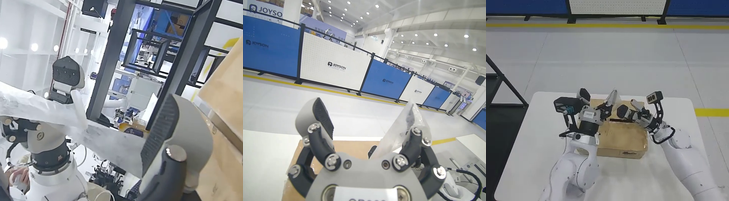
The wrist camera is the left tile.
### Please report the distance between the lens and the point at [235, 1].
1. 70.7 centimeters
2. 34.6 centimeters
1

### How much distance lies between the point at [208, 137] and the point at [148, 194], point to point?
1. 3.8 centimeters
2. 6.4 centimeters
1

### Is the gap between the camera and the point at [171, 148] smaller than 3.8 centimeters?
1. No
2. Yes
1

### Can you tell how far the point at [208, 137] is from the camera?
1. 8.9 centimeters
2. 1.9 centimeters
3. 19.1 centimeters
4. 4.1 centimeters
1

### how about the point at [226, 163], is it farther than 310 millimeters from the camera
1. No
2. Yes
1

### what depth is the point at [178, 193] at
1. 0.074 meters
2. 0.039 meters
1

